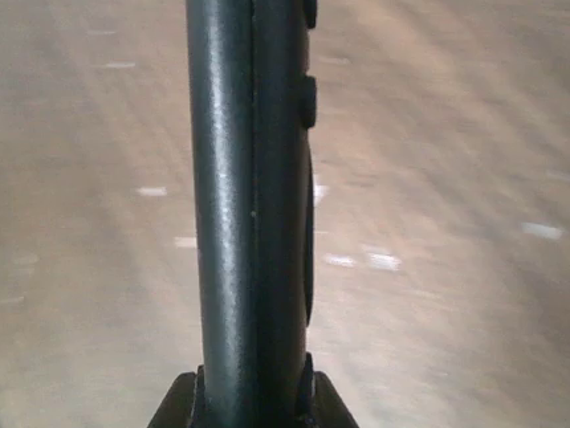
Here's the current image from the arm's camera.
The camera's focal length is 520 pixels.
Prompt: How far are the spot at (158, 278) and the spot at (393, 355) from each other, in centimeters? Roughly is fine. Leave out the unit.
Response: 12

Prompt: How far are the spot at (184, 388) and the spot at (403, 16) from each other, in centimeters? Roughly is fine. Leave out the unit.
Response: 16

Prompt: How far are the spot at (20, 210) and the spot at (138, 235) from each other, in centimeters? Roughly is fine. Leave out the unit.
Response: 10

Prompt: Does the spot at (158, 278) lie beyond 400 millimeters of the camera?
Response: no

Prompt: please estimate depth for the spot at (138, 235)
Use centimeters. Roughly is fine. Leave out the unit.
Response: 25

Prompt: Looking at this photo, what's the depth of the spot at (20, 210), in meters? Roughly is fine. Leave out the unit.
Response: 0.30

